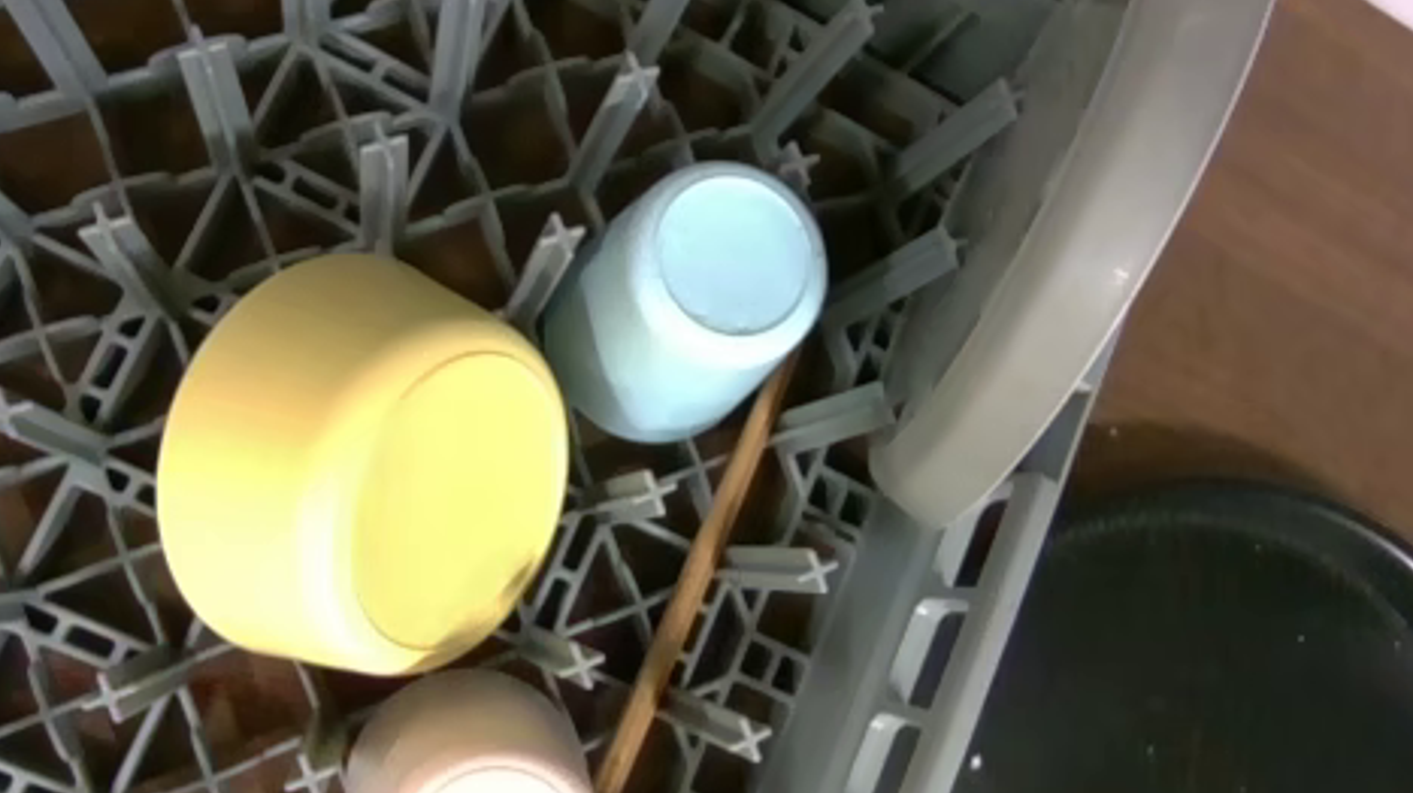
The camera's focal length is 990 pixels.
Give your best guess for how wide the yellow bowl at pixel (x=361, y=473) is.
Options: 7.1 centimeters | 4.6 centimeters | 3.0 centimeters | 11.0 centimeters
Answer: 11.0 centimeters
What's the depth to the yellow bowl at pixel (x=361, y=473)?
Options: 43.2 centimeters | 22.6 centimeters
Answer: 22.6 centimeters
